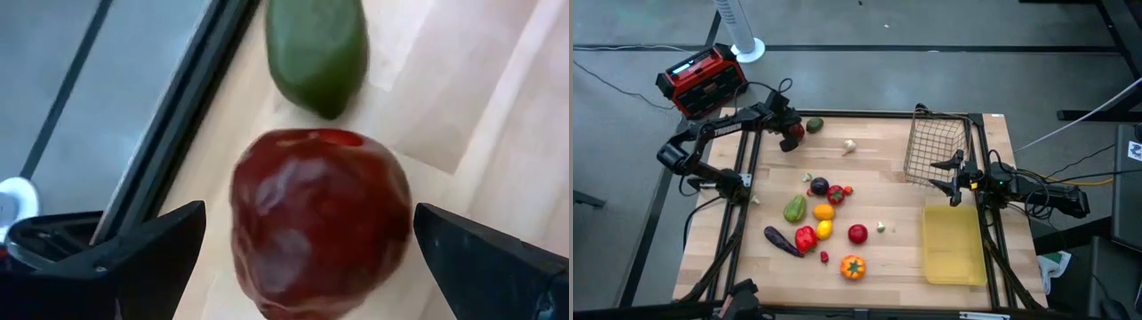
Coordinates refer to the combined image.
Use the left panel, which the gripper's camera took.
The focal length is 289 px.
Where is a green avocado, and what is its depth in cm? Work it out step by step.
Pixel: (318, 49)
Edges: (268, 60), (367, 60)
Span in the image = 367 - 268 = 99 px
True span ~ 4.6 cm
Depth = focal length * true span / span in the image = 289 * 4.6 / 99 = 13.4 cm
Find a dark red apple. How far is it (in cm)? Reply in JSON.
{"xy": [315, 217], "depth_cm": 8.7}
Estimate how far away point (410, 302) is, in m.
0.147
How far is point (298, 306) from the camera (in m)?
0.091
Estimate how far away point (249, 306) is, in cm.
16.6
